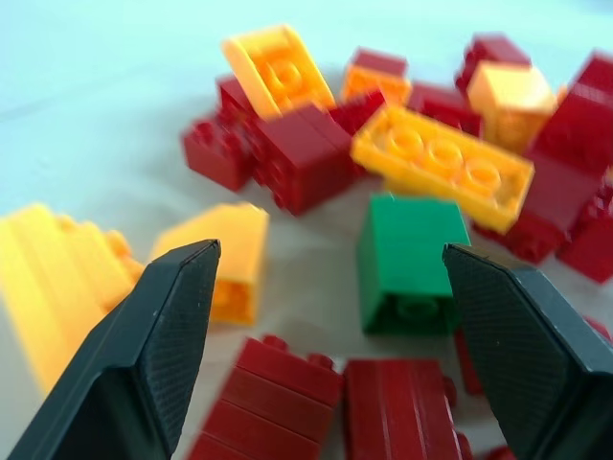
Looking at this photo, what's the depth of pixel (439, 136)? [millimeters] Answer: ~145 mm
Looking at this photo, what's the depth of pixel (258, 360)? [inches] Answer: ~4.0 in
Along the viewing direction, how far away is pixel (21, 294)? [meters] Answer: ~0.107 m
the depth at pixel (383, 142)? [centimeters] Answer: ~15.3 cm
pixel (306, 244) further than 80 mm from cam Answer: Yes
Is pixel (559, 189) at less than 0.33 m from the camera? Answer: Yes
